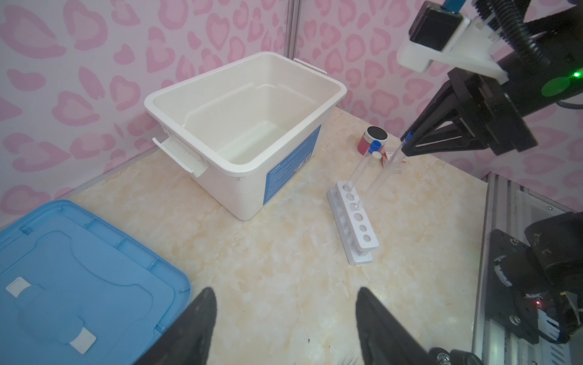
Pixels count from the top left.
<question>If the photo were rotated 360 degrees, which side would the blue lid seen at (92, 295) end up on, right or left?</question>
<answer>Left</answer>
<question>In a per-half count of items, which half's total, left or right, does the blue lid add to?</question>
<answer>Left</answer>
